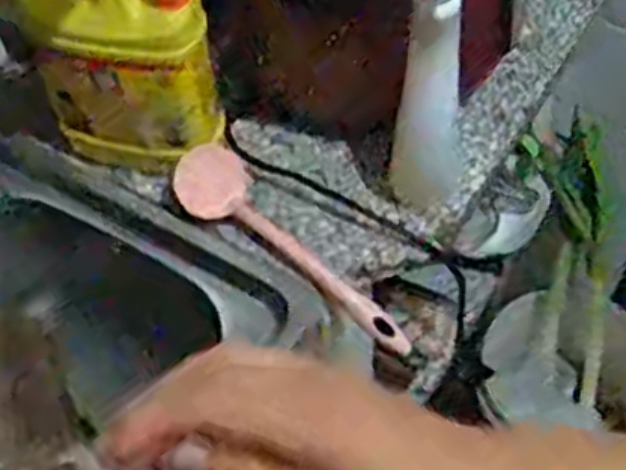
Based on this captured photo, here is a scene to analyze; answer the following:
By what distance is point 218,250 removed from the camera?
836mm

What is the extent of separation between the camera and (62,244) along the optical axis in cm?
87.0

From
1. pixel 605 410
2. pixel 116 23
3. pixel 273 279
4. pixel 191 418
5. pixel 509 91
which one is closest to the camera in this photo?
pixel 191 418

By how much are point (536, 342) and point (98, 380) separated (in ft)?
2.385

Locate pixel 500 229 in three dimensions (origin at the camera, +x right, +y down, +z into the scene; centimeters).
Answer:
(21.9, -0.6, 113.3)

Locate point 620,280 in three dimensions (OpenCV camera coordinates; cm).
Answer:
(41.7, 6.3, 130.5)

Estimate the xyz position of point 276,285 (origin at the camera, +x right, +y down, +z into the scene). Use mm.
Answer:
(-30, 42, 826)

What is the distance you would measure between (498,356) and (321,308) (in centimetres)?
64.1

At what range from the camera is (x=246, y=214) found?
2.748 feet

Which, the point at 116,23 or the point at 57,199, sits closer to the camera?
the point at 116,23

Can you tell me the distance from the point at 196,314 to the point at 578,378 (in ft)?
2.483

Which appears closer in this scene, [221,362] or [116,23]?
[221,362]

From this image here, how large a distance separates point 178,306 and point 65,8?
0.260 meters

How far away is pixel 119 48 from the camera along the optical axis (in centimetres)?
76.0

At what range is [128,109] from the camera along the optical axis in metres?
0.810

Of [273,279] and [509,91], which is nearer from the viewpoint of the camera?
[273,279]

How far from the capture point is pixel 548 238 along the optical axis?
1.288m

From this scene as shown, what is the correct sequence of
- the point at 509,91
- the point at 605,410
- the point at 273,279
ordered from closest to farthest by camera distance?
1. the point at 273,279
2. the point at 509,91
3. the point at 605,410

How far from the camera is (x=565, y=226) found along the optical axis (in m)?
1.263

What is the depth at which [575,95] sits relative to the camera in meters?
1.149

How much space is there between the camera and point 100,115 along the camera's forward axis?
82.3 centimetres

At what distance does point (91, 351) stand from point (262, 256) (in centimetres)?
17.0

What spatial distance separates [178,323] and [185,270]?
4.4 cm
